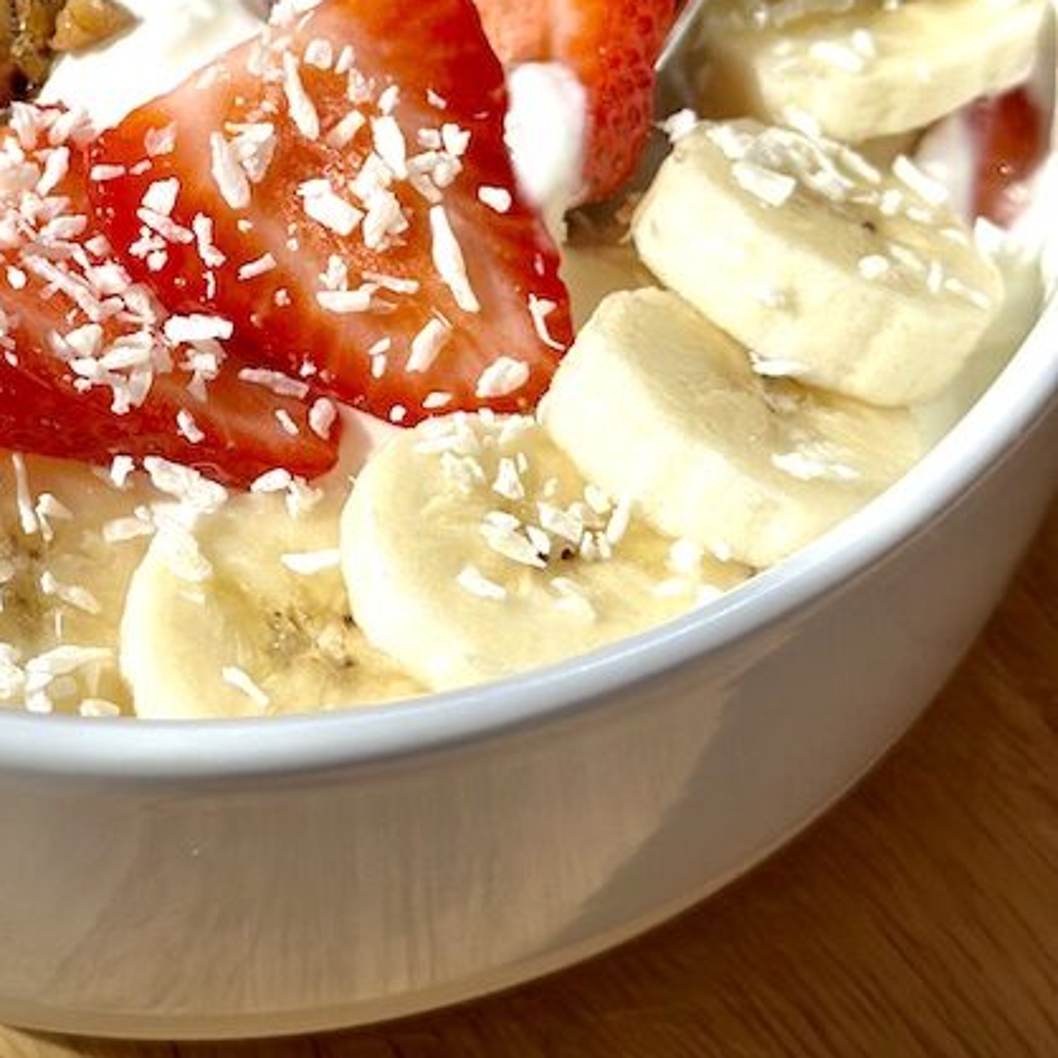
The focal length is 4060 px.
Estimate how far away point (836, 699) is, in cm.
27.3
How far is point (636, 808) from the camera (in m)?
0.268
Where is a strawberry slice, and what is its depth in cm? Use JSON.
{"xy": [64, 330], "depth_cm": 29.7}
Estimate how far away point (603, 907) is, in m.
0.276
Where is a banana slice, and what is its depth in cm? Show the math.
Position in the image: (504, 553)
Edges: (342, 527), (737, 583)
Span in pixels = sqrt((737 - 342)**2 + (583 - 527)**2) = 399 px
True span ~ 2.8 cm
Distance = focal length * true span / span in pixels = 4060 * 2.8 / 399 = 28.5 cm
